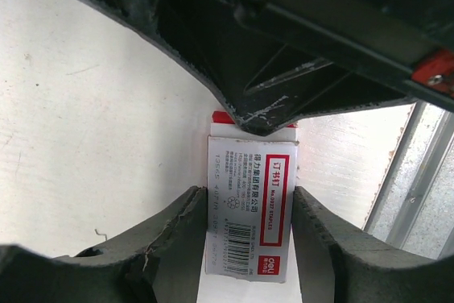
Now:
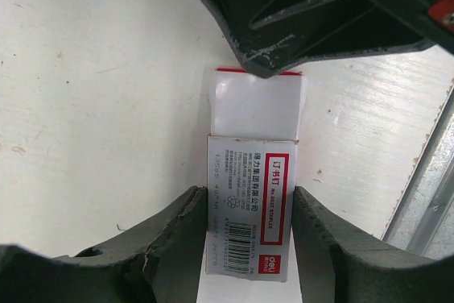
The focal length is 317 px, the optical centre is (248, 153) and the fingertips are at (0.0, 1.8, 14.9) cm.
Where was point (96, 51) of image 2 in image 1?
[68, 54]
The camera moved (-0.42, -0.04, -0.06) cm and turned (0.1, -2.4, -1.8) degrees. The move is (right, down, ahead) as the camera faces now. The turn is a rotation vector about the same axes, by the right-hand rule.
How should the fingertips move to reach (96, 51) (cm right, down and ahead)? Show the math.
In image 1: (68, 54)
Lens distortion: small
Corrected for the turn = (68, 54) rotated by (-0.1, 2.4, 1.8) degrees = (88, 52)
Disparity in x = 88 − 96 = -8 px, too small to triangulate
Depth ≈ 14.2 cm
Right of the camera = (x − centre x) × depth / focal length = (96 − 248) × 14.2 / 317 = -6.8 cm
Down from the camera = (y − centre y) × depth / focal length = (51 − 153) × 14.2 / 317 = -4.6 cm
From the fingertips = (right, down, depth) − fingertips = (-6.8, -4.6, 14.2) − (0.0, 1.8, 14.9) = (-6.8, -6.4, -0.7) cm
If I closed now, would that point be between the fingertips? no
